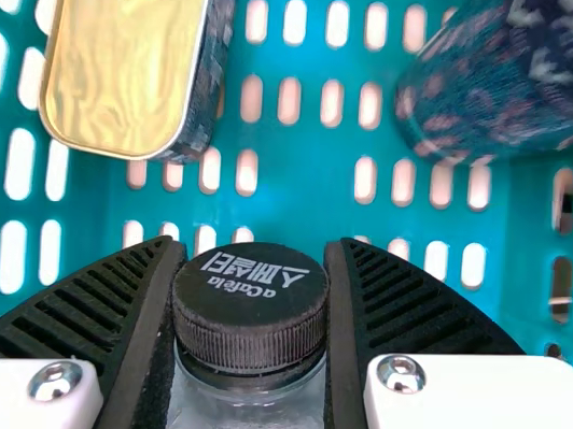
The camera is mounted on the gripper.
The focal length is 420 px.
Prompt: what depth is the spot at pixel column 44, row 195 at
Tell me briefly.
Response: Close to 16.2 cm.

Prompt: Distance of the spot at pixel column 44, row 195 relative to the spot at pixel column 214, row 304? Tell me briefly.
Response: Looks like 10.5 cm.

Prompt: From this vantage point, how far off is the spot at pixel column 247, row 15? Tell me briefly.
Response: Around 19.5 cm.

